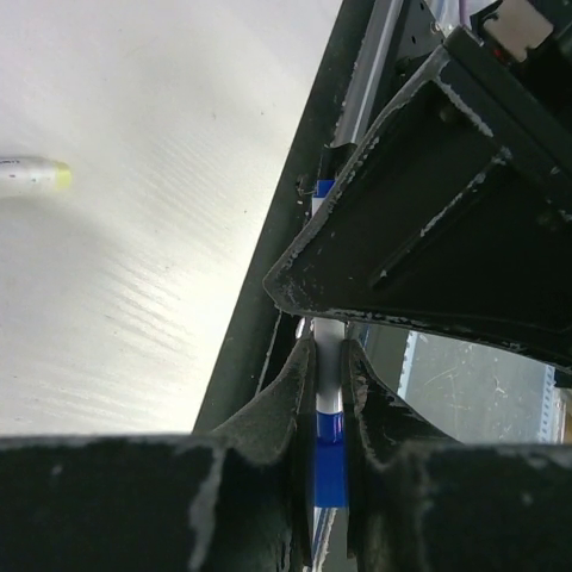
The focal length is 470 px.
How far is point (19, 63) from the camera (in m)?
0.17
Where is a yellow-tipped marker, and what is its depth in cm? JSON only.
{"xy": [7, 178], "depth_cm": 16.1}
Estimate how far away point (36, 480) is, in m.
0.03
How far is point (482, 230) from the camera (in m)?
0.10
